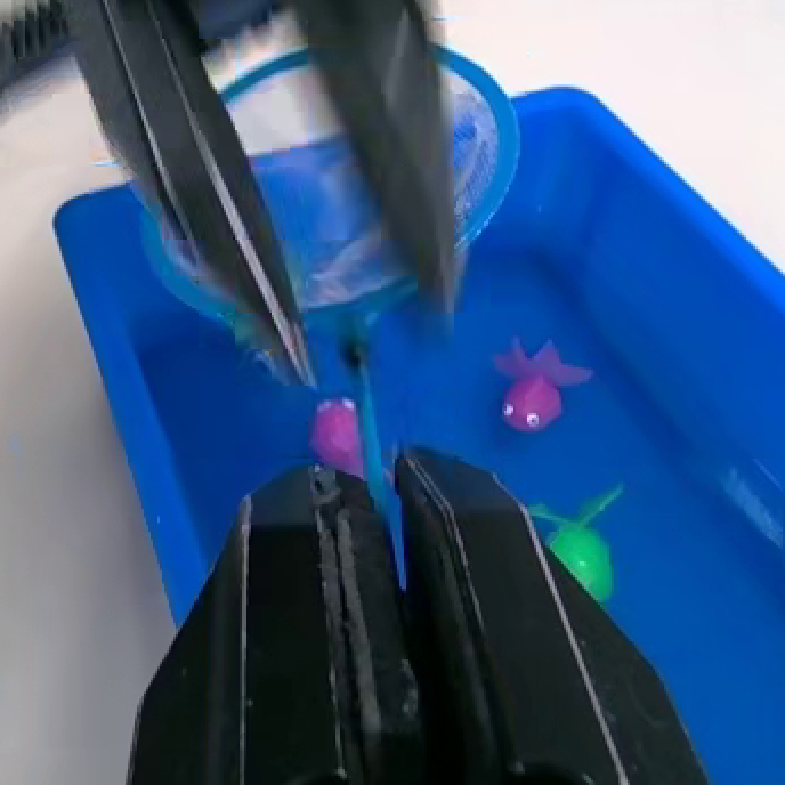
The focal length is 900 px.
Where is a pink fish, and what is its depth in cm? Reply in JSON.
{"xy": [532, 400], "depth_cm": 27.8}
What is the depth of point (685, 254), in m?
0.26
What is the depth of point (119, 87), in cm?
12.4
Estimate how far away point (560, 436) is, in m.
0.28
